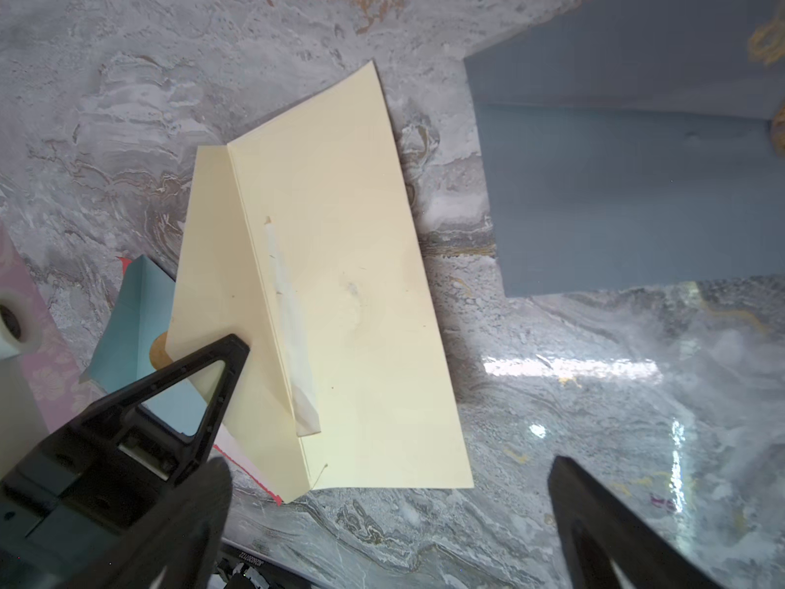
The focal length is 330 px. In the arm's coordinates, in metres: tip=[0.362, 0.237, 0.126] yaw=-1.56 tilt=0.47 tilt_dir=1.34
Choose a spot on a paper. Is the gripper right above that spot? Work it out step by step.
Paper: pixel (309, 174)
Going straight down, the gripper lands at: (475, 318)
Offset right in the image ~ -0.108 m
Offset up in the image ~ 0.071 m
Image right, in the arm's axes = (cos(yaw), sin(yaw)) = (cos(-1.56), sin(-1.56)) = (0.011, -1.000)
Image up, in the arm's axes = (-sin(yaw), cos(yaw)) = (1.000, 0.011)
Move = offset right * image right + offset up * image up = -0.108 * (0.011, -1.000) + 0.071 * (1.000, 0.011) = (0.070, 0.109) m
Goal = tip + move = (0.362, 0.237) + (0.070, 0.109) = (0.432, 0.346) m
Distance to move = sqrt(0.070**2 + 0.109**2) = 0.130 m
Lined up (within 0.02 m)? 0.130 >= 0.02, so no
